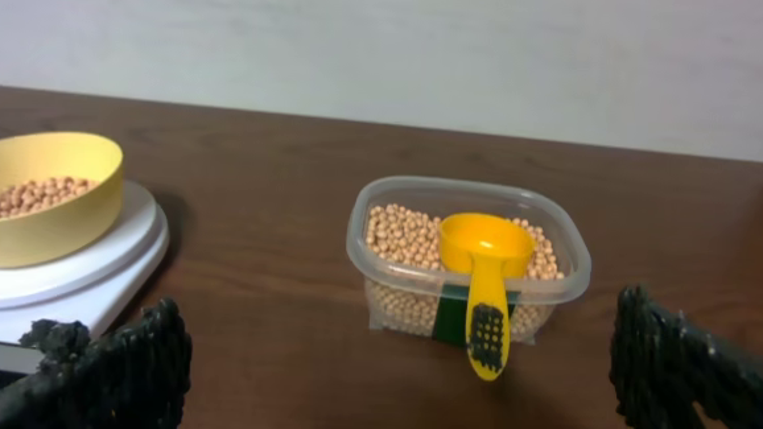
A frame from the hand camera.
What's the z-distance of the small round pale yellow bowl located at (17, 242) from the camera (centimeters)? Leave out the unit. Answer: 25.1
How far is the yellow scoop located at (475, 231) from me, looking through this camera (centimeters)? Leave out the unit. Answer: 32.0
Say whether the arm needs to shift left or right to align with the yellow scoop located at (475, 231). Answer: right
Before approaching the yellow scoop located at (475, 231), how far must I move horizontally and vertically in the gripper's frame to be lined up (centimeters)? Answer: right 6.2 / down 9.0
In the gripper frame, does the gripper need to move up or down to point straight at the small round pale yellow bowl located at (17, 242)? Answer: down
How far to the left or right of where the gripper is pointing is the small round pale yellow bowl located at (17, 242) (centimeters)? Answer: left 22.2
